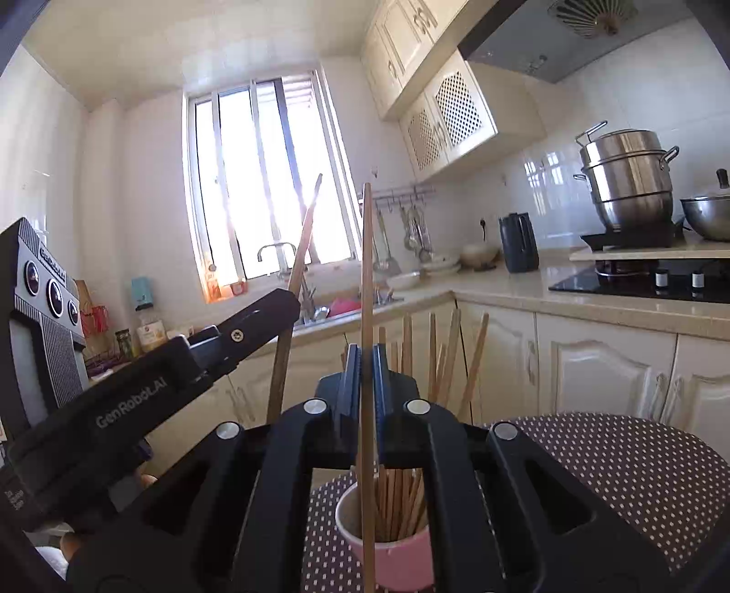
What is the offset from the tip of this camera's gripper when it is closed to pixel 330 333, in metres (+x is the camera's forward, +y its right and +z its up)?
(0.782, -0.118, -0.134)

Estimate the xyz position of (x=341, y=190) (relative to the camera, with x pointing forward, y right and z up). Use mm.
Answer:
(1565, -140, 527)

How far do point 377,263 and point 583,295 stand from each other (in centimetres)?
112.3

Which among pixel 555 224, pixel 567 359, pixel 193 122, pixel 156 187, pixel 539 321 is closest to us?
pixel 567 359

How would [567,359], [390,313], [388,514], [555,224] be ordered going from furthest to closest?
[555,224] → [390,313] → [567,359] → [388,514]

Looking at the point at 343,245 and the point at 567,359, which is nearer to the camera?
the point at 567,359

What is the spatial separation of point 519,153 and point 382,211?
82.0cm

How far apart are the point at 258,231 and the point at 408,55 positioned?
48.45 inches

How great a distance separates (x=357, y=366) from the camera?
4.09 inches

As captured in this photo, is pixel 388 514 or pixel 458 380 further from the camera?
pixel 458 380

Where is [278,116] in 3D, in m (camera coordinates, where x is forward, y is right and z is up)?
(1.491, -0.555, 1.044)

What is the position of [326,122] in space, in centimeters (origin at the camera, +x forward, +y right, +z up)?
(153.1, -24.6, 98.8)

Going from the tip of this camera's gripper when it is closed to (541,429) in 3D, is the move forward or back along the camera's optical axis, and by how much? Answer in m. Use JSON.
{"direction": "forward", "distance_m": 0.168}

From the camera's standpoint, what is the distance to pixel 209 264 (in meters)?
1.354

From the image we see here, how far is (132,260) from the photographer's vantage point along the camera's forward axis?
115.4 centimetres

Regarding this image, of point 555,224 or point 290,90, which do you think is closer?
point 555,224

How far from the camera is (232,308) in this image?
1.364 metres

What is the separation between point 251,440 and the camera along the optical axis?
2.67 inches

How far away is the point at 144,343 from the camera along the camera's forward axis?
1062 millimetres

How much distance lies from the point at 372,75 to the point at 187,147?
3.985 feet

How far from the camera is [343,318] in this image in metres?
0.998

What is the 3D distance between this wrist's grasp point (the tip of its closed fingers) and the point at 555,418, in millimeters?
364

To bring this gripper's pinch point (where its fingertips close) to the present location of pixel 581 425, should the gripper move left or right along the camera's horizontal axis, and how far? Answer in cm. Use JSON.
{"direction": "right", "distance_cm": 29.7}

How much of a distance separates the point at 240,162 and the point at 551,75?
1663 mm

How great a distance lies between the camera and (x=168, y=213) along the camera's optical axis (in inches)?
48.57

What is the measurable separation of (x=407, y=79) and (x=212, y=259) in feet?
4.570

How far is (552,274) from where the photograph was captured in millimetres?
787
